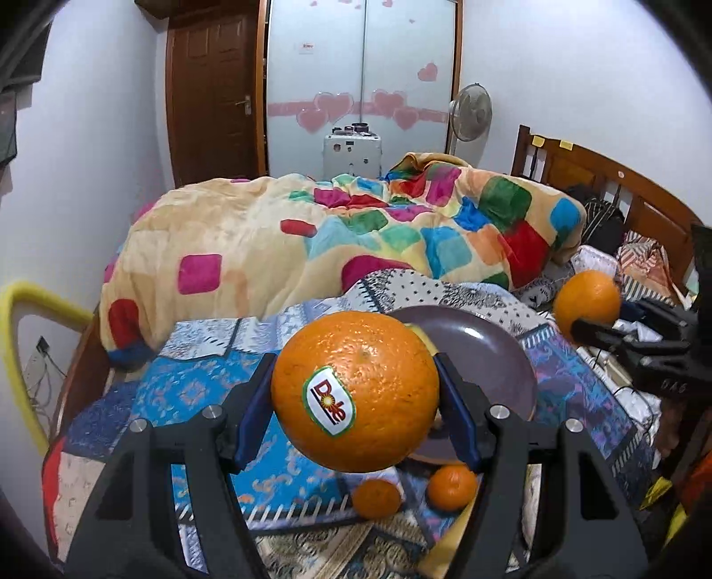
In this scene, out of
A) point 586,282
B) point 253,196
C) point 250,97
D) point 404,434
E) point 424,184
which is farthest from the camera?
point 250,97

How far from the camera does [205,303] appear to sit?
418 millimetres

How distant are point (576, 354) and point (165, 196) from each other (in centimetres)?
94.3

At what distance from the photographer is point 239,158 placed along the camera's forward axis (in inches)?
83.56

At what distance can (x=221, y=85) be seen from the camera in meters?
1.674

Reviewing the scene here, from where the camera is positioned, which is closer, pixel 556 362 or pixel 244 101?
pixel 556 362

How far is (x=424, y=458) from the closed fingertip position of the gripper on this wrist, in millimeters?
108

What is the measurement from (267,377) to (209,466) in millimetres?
47

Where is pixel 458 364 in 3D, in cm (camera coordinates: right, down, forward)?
(10.4, 8.0, 26.1)

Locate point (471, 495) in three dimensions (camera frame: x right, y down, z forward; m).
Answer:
(0.080, 0.145, 0.137)

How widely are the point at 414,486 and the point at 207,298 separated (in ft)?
1.367

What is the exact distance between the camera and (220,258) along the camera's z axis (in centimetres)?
46.6

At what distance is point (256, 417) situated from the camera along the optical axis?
0.077 m

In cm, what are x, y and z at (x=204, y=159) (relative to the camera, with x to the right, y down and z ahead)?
(-138.9, -116.6, 202.5)

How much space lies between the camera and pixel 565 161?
1.023m

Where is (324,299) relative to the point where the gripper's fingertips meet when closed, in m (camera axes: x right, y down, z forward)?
(-0.050, -0.016, 0.299)

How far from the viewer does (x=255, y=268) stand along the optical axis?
460 mm

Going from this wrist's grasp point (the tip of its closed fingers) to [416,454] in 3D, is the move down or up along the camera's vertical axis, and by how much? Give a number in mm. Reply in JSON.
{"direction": "down", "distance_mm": 88}

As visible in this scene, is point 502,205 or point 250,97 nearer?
point 502,205

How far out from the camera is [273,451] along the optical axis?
0.189 metres

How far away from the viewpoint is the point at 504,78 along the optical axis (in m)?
1.226

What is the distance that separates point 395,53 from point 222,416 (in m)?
2.254

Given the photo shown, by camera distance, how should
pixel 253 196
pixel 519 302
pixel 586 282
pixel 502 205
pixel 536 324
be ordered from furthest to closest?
pixel 253 196 → pixel 502 205 → pixel 519 302 → pixel 536 324 → pixel 586 282

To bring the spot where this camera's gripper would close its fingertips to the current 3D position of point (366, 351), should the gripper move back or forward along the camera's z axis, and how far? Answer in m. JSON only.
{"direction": "back", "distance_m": 0.043}

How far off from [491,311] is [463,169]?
2.061ft

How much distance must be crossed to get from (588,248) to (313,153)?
5.832ft
